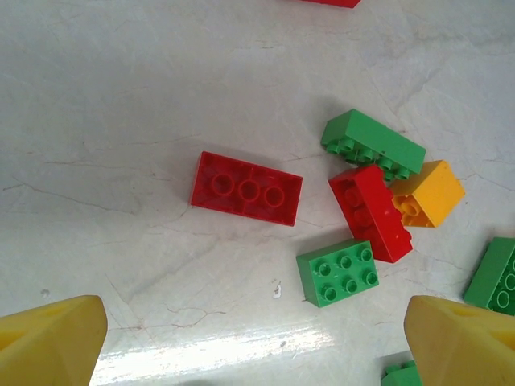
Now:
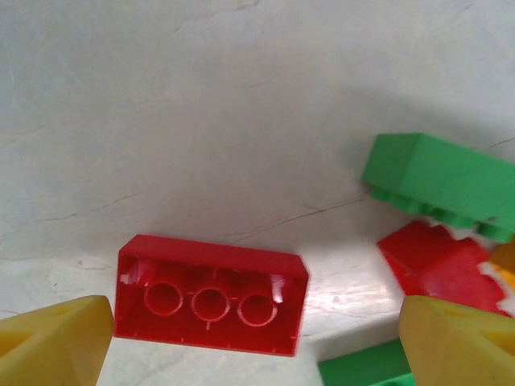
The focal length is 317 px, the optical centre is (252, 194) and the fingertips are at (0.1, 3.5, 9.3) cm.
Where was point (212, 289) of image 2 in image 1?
[251, 181]
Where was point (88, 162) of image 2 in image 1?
[171, 112]
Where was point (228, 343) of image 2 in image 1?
[258, 215]
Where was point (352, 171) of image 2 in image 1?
[315, 139]
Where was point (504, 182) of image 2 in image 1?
[387, 136]
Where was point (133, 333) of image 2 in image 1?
[202, 204]
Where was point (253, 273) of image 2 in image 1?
[273, 175]
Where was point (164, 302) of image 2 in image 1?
[221, 188]
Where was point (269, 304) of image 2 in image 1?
[281, 194]
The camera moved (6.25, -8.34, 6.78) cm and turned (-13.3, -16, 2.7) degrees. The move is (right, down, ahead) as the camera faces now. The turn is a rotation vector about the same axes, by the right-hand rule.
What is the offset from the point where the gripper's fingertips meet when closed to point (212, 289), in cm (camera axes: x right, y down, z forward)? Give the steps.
Same point in image 1: (251, 181)
Lens distortion: small
Without the rotation = (251, 181) rotated by (13.3, 16, -2.7) degrees = (341, 101)
Parallax in y = 101 − 289 = -188 px
Pixels from centre = 101 − 194 = -93 px
Depth = (focal length × move down − pixels from centre × move ahead) ÷ parallax = (317 × (-8.34) − (-93) × 6.78) ÷ (-188) = (-2643.78 − (-630.54)) ÷ (-188) = -2013.24 ÷ (-188) = 10.7 cm
Right of the camera = (x − centre x) × depth ÷ focal length = (212 − 252) × 10.7 ÷ 317 = -1.4 cm
Down from the camera = (y − centre y) × depth ÷ focal length = (289 − 194) × 10.7 ÷ 317 = 3.2 cm
Offset = (right, down, depth) − fingertips = (-1.4, 3.2, 10.7) − (0.1, 3.5, 9.3) = (-1.5, -0.3, 1.4) cm
If I closed now, would that point be between the fingertips? maybe
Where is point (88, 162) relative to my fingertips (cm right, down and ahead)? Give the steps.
Same point in image 1: (171, 112)
Lens distortion: small
Without the rotation = (171, 112) rotated by (13.3, 16, -2.7) degrees = (253, 33)
Parallax in x = 253 − 88 = 165 px
Pixels from centre = 253 − 252 = 1 px
Depth = (focal length × move right − pixels from centre × move ahead) ÷ parallax = (317 × 6.25 − 1 × 6.78) ÷ 165 = (1981.25 − 6.78) ÷ 165 = 1974.47 ÷ 165 = 12.0 cm
Right of the camera = (x − centre x) × depth ÷ focal length = (88 − 252) × 12.0 ÷ 317 = -6.2 cm
Down from the camera = (y − centre y) × depth ÷ focal length = (162 − 194) × 12.0 ÷ 317 = -1.2 cm
Offset = (right, down, depth) − fingertips = (-6.2, -1.2, 12.0) − (0.1, 3.5, 9.3) = (-6.3, -4.7, 2.7) cm
If I closed now, would that point be between the fingertips? no
